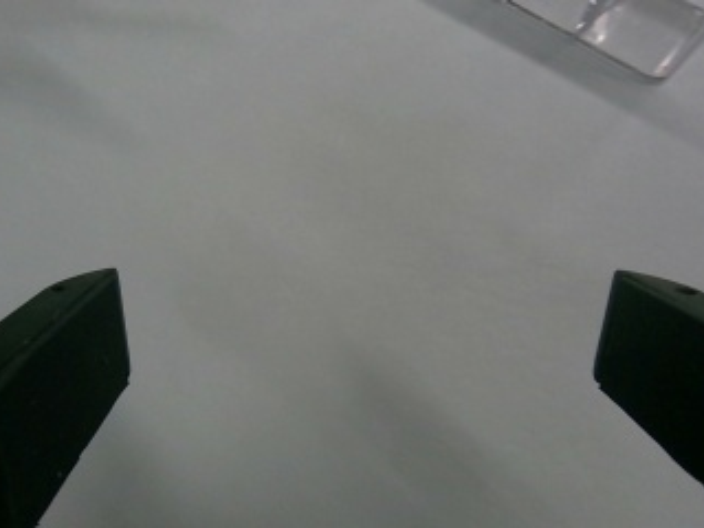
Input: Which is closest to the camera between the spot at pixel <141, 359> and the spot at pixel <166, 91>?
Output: The spot at pixel <141, 359>.
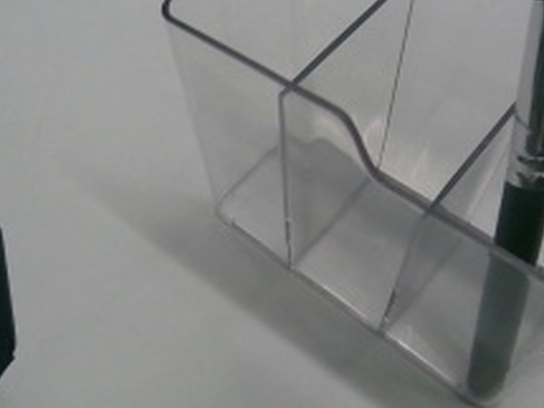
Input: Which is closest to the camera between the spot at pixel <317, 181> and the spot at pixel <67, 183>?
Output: The spot at pixel <317, 181>.
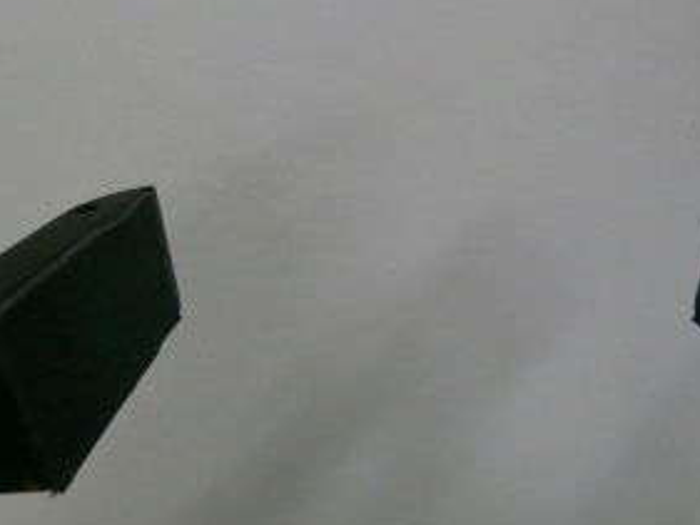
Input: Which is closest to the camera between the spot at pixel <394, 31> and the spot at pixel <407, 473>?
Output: The spot at pixel <407, 473>.
